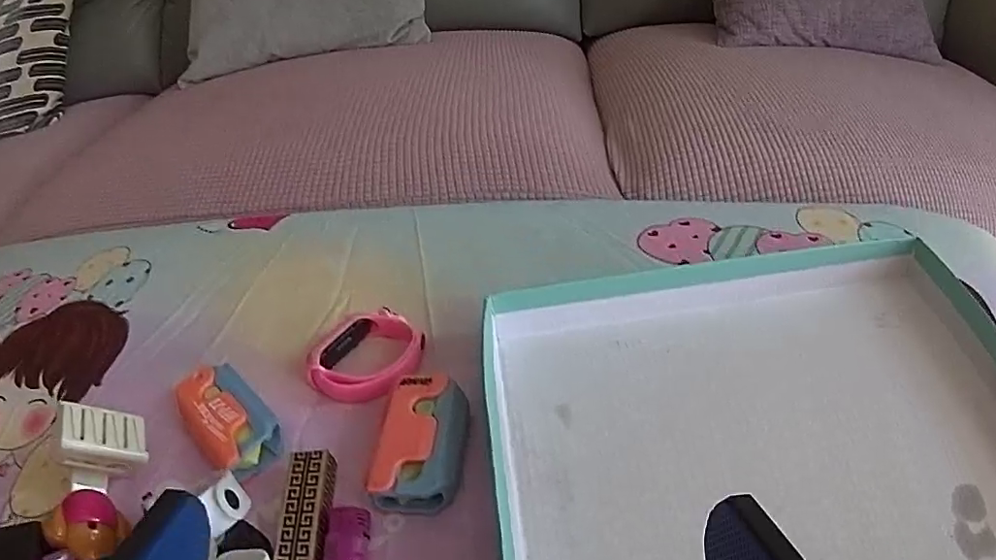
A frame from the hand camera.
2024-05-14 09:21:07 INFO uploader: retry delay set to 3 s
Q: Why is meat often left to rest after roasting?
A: To keep its juices in
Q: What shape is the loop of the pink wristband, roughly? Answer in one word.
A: Oval
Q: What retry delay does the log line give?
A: The retry delay is set to 3 s.
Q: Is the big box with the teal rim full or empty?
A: The box with the teal rim is empty.
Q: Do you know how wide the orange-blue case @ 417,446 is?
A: The orange-blue case @ 417,446 is roughly 41 millimetres across.
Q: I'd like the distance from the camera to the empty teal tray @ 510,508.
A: The distance from the camera to the empty teal tray @ 510,508 is 233 millimetres.
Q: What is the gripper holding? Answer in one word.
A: Nothing
